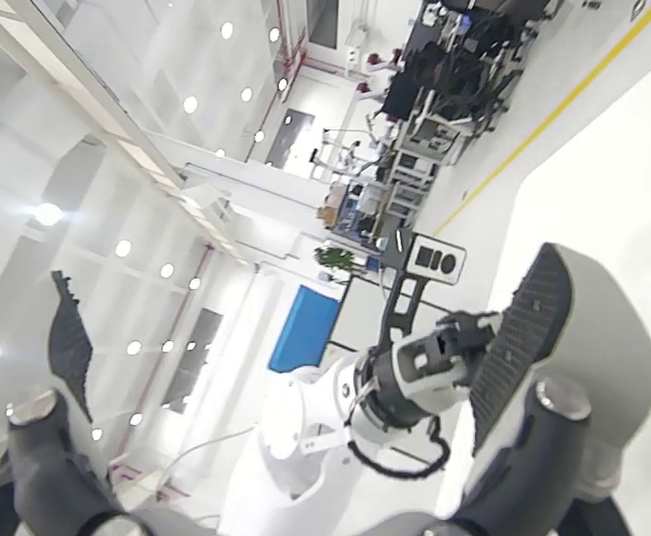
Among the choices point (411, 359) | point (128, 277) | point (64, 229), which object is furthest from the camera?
point (128, 277)

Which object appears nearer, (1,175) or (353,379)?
(353,379)

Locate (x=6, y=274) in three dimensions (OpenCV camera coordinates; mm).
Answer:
(-2656, 54, 3579)

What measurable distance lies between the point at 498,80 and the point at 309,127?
2409 millimetres

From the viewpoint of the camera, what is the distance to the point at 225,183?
16.702 ft

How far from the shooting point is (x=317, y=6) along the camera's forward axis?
601.1 cm

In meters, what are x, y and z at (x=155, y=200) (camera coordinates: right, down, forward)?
(-1.941, -0.822, 5.255)

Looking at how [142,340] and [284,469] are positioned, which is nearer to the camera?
[284,469]

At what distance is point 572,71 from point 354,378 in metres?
3.21

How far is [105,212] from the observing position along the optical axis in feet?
14.68

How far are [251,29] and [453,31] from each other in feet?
9.15

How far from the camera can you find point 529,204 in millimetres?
671

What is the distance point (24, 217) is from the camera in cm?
356.5

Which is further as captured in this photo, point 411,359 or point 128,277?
point 128,277

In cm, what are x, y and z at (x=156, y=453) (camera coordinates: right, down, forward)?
(-217.0, 247.1, 597.3)

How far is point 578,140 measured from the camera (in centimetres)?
57.7

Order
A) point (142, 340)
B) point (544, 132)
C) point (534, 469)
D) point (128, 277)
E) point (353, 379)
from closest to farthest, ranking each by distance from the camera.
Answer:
point (534, 469)
point (353, 379)
point (544, 132)
point (128, 277)
point (142, 340)

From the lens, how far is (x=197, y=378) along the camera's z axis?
6.16m

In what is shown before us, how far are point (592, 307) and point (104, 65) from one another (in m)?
4.43

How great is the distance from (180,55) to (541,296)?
5333mm

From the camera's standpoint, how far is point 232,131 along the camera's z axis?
6089 mm

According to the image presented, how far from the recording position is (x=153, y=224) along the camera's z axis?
5.38 meters

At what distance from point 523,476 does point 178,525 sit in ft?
0.17
